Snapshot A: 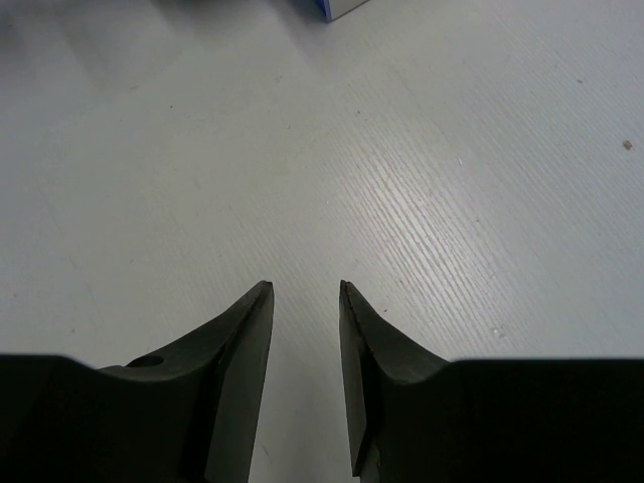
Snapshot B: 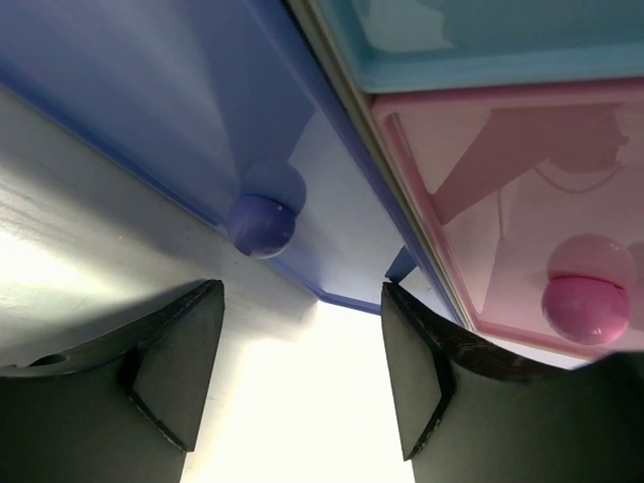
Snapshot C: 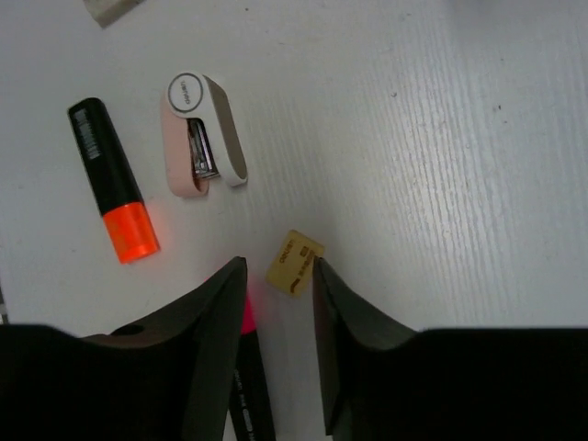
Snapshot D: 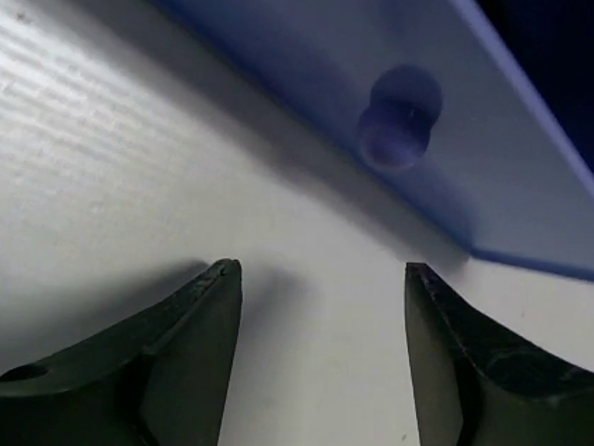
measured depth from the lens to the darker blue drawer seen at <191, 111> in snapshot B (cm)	8
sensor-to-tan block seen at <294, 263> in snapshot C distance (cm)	20
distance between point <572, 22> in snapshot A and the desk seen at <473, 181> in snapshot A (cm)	14
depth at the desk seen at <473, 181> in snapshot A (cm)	28
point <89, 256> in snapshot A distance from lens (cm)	31
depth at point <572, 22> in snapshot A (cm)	29
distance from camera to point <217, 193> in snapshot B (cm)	12
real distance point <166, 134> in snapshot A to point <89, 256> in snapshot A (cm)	12
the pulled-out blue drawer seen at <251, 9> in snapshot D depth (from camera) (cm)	13
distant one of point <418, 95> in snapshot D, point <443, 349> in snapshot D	point <418, 95> in snapshot D
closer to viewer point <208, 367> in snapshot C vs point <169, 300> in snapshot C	point <208, 367> in snapshot C
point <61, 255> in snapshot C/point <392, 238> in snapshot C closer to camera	point <392, 238> in snapshot C
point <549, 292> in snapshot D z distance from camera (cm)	30
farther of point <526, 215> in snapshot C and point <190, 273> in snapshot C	point <190, 273> in snapshot C
